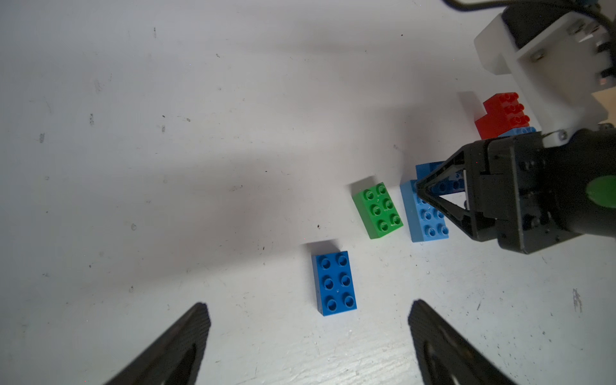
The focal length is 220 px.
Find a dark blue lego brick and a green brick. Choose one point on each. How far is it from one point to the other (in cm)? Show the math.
Dark blue lego brick: at (330, 265), depth ≈ 19.6 cm
Green brick: at (373, 201), depth ≈ 22.6 cm
Gap across the image ≈ 7.1 cm
Depth gap = 22.6 - 19.6 = 3.0 cm
Total distance = √(gap across the image² + depth gap²) = √(7.1² + 3.0²) = 7.7 cm
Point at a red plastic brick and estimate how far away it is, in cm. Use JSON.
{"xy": [505, 116], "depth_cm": 27.5}
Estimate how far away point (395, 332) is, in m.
0.213
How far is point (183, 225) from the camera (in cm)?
20.0
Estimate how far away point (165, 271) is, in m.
0.187
